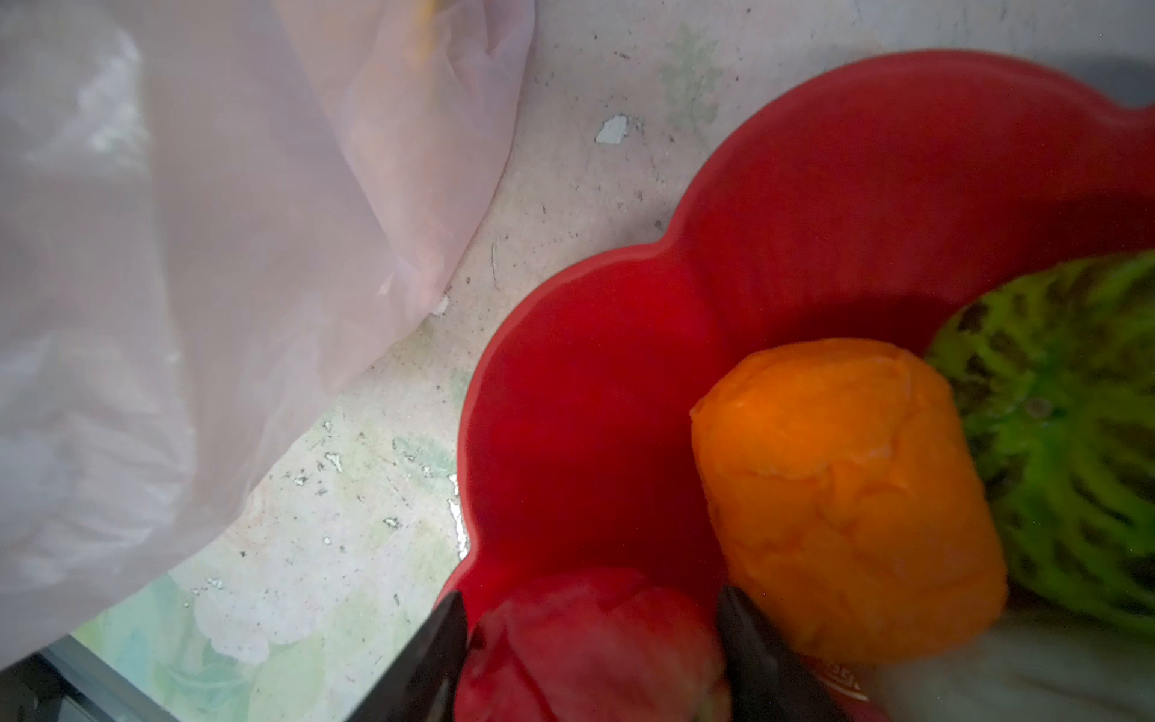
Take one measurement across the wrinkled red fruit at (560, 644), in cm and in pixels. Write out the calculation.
Physical span ~ 5.0 cm
Edges: (470, 644), (719, 644)
Span in pixels = 719 - 470 = 249 px
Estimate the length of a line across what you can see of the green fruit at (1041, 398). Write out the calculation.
Physical span ~ 6.0 cm
Edges: (1041, 272), (1041, 594)
Span in pixels = 594 - 272 = 322 px
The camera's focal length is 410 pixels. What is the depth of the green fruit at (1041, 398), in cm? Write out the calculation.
Depth = focal length * physical span / span in pixels = 410 * 6.0 / 322 = 7.6 cm
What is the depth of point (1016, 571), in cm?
7.6
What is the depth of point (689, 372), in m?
0.121
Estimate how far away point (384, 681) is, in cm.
6.8
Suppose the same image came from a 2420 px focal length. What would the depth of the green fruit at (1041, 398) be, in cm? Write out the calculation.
Depth = focal length * physical span / span in pixels = 2420 * 6.0 / 322 = 45.1 cm
